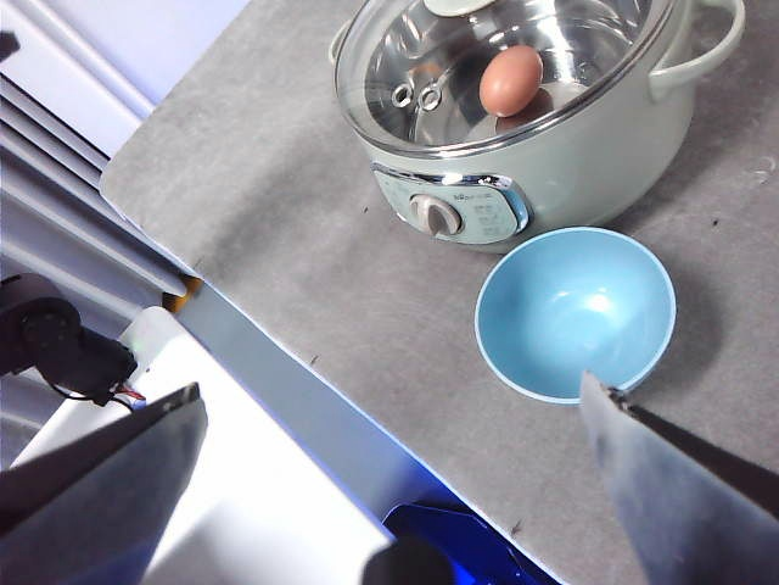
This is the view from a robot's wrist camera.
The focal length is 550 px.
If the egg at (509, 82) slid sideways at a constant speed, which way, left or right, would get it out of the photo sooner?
right
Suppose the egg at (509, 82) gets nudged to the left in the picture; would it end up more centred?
yes
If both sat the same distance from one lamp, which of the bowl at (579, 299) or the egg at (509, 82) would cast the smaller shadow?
the egg
